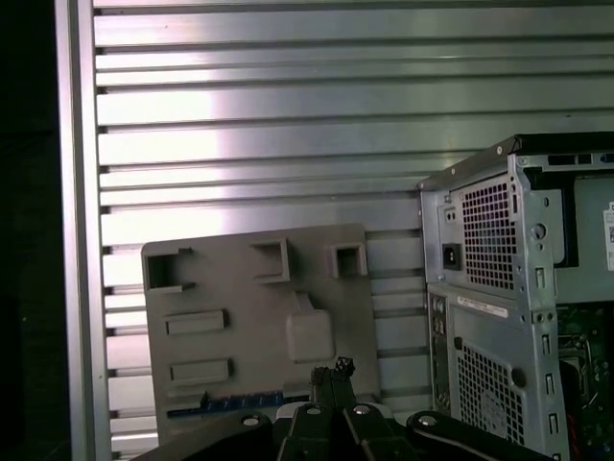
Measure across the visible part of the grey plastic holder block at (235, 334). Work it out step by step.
Actual size ≈ 21.6 cm
Endpoints: (150, 343), (373, 321)
Apparent size = √((373 − 150)² + (343 − 321)²) = 224 px
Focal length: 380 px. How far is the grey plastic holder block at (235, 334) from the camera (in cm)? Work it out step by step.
Depth = focal length × actual size / apparent size = 380 × 21.6 / 224 = 36.6 cm
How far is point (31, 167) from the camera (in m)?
1.15
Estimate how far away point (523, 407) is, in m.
0.23
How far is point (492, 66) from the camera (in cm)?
39.6
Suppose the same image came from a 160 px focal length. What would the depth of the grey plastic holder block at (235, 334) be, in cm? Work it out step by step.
Depth = focal length × actual size / apparent size = 160 × 21.6 / 224 = 15.4 cm
